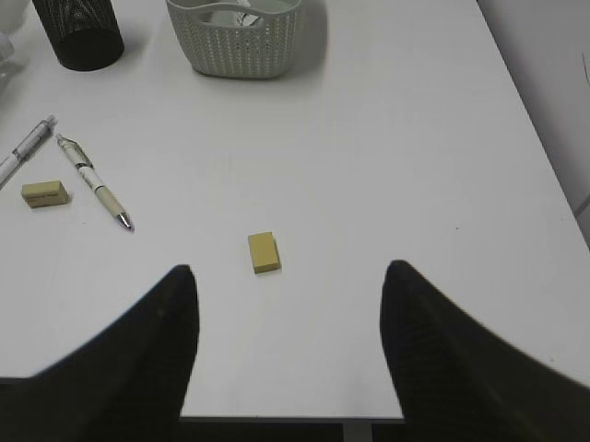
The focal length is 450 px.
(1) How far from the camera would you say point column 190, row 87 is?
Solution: 20.4 inches
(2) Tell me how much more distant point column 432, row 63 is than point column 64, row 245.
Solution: 6.5 inches
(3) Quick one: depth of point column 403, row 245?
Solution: 15.5 inches
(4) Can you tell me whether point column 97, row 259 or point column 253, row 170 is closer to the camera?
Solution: Point column 97, row 259
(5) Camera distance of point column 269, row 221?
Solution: 16.0 inches
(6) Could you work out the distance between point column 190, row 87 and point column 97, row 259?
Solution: 9.1 inches
